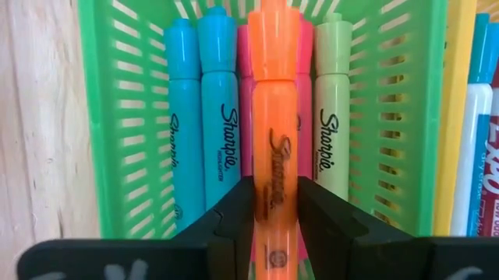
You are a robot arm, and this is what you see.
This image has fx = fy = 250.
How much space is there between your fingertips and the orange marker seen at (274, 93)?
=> The straight-line distance between the gripper tips and the orange marker seen at (274, 93) is 43 mm.
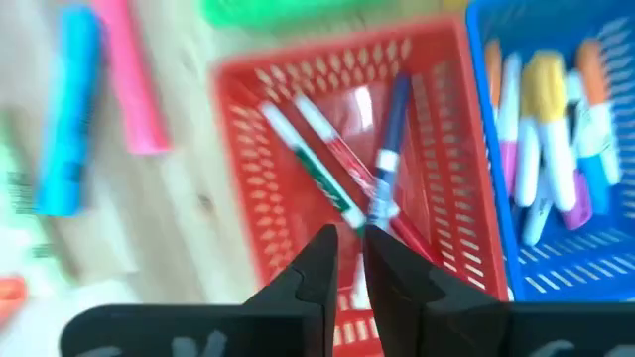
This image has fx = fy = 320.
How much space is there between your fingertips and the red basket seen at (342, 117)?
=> The straight-line distance between the gripper tips and the red basket seen at (342, 117) is 103 mm.
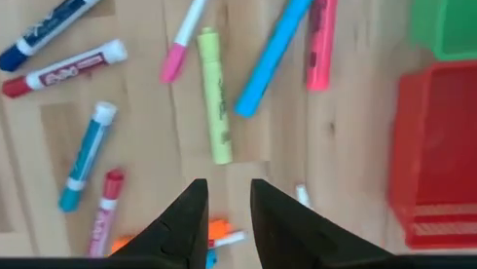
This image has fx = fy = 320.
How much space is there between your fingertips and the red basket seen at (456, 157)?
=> The straight-line distance between the gripper tips and the red basket seen at (456, 157) is 297 mm.
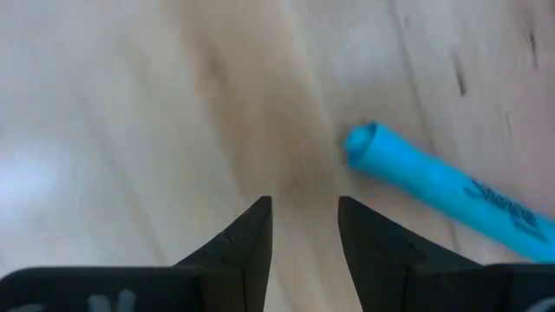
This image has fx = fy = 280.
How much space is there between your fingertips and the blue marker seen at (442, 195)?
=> The straight-line distance between the gripper tips and the blue marker seen at (442, 195) is 48 mm.
